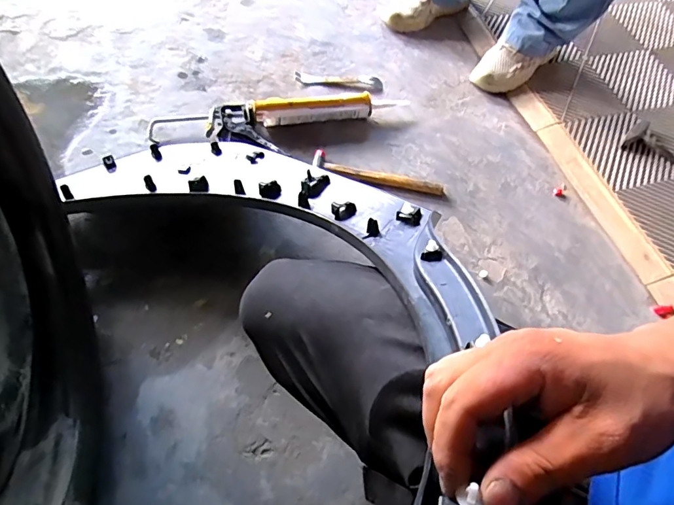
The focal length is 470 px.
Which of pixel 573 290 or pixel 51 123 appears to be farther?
pixel 51 123

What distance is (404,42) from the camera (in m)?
1.139

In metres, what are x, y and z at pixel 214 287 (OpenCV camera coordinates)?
(-0.190, 0.054, 0.734)

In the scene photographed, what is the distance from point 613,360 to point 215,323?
1.893 feet

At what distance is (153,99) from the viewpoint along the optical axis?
96.4cm

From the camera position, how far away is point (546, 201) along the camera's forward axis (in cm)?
89.6

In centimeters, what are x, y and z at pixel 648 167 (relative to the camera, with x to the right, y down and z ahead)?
(62.5, -17.1, 94.7)

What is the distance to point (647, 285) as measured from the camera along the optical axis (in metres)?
0.822

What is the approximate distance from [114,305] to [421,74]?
79.5cm

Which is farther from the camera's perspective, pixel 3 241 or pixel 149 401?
pixel 149 401

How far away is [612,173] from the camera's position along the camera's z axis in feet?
3.050

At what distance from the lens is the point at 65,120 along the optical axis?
930 millimetres

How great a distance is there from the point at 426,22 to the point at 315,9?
0.277m

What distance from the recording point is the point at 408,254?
521 mm

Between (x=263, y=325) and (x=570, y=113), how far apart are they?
2.791 ft

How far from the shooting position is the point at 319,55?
1.086 meters

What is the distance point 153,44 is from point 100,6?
0.204 m

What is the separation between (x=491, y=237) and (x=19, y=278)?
70.4 centimetres

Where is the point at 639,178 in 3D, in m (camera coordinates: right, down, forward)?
(0.596, -0.145, 0.930)

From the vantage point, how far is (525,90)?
1045 mm

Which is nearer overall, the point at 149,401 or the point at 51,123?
the point at 149,401

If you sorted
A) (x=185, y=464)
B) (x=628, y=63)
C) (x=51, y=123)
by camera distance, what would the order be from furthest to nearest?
(x=628, y=63)
(x=51, y=123)
(x=185, y=464)

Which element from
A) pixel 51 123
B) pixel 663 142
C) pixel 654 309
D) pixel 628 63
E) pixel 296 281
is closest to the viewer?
pixel 296 281
